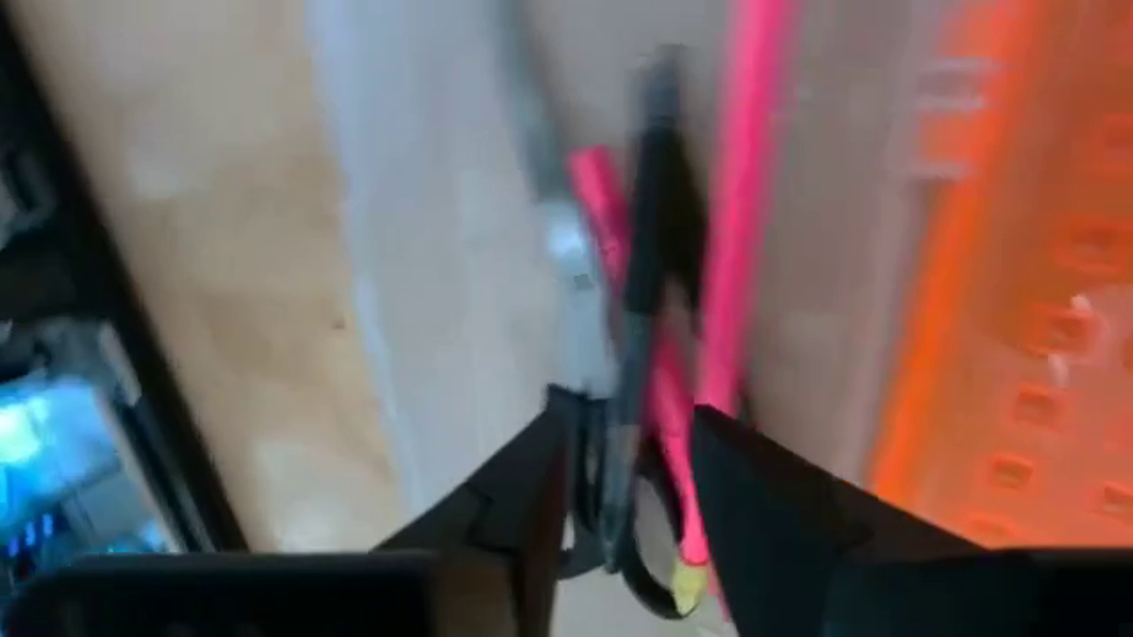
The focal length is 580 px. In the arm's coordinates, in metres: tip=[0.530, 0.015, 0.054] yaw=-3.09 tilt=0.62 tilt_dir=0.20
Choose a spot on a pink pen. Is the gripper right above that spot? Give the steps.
Pink pen: pixel (753, 195)
Where the gripper would land: (701, 353)
Offset right in the image: about 0.008 m
Offset up in the image: about 0.039 m
Image right, in the arm's axes = (cos(yaw), sin(yaw)) = (cos(-3.09), sin(-3.09)) = (-0.999, -0.052)
Image up, in the arm's axes = (-sin(yaw), cos(yaw)) = (0.052, -0.999)
Move = offset right * image right + offset up * image up = 0.008 * (-0.999, -0.052) + 0.039 * (0.052, -0.999) = (-0.006, -0.039) m
Target = tip + move = (0.530, 0.015) + (-0.006, -0.039) = (0.524, -0.024) m
Distance to move = sqrt((-0.006)^2 + (-0.039)^2) = 0.039 m
Lined up (within 0.02 m)? 0.039 >= 0.02, so no
